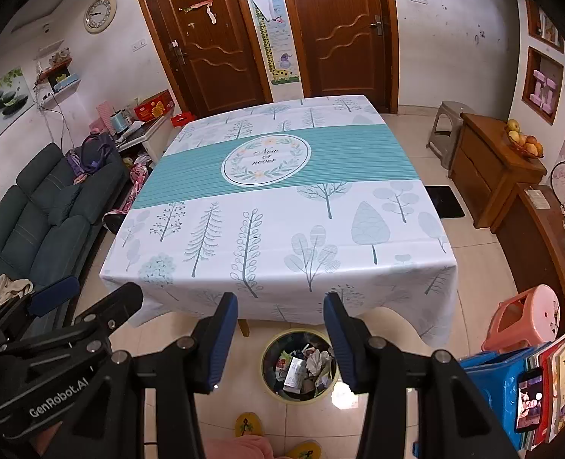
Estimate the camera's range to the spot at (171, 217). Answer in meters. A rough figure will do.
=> 0.43 meters.
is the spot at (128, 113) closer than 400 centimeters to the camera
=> Yes.
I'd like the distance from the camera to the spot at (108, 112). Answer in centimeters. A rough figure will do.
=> 179 centimeters.
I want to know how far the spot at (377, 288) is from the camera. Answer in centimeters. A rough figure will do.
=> 32 centimeters.
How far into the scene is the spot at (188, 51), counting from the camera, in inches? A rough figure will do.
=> 64 inches.
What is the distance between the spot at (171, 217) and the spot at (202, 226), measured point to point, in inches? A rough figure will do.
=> 4 inches.
